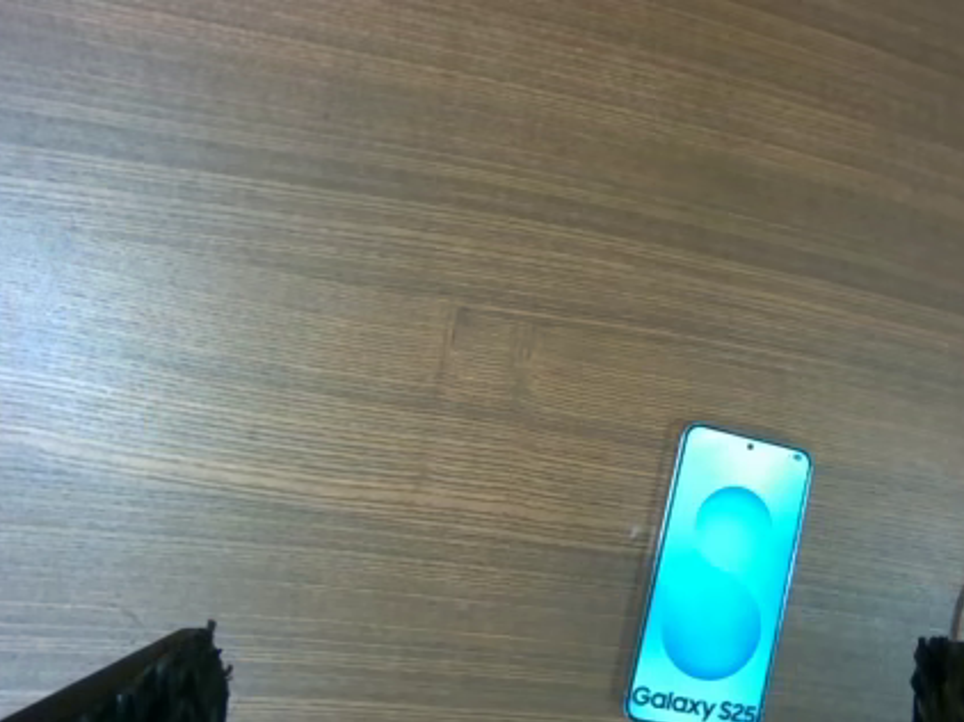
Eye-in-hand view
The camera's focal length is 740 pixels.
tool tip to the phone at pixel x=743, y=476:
285mm
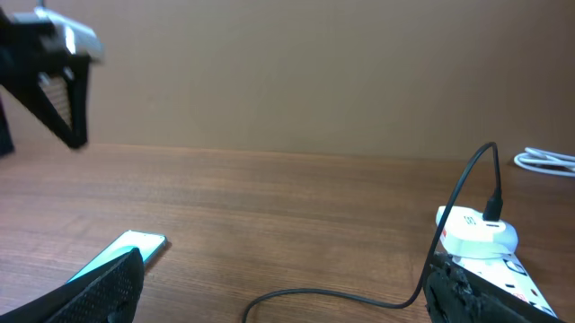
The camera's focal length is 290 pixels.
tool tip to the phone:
346mm
